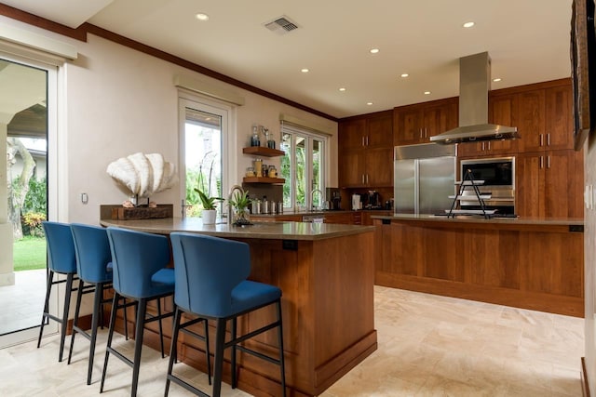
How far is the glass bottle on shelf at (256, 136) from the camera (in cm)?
487.5
